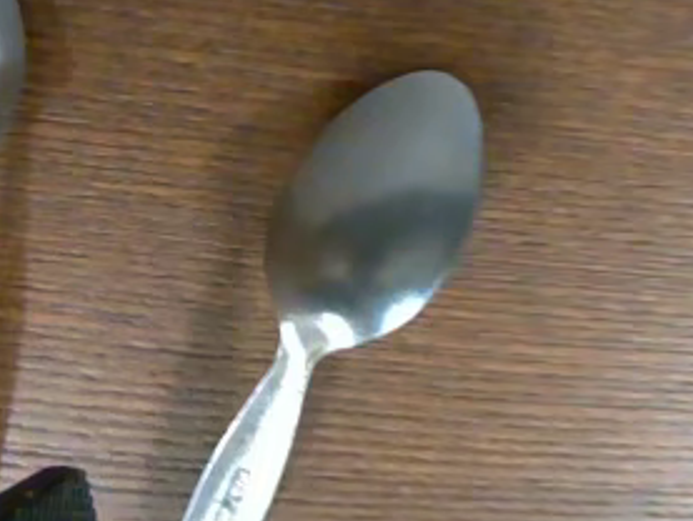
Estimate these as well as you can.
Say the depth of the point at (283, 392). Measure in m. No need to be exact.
About 0.13 m
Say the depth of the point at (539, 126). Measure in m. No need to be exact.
About 0.13 m
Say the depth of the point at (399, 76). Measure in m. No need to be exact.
About 0.13 m
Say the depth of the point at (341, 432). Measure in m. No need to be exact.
About 0.14 m
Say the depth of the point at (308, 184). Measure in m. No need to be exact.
About 0.12 m
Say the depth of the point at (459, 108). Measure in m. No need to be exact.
About 0.12 m
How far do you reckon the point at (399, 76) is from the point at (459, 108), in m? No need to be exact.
About 0.01 m
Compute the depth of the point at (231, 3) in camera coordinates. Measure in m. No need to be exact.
About 0.13 m
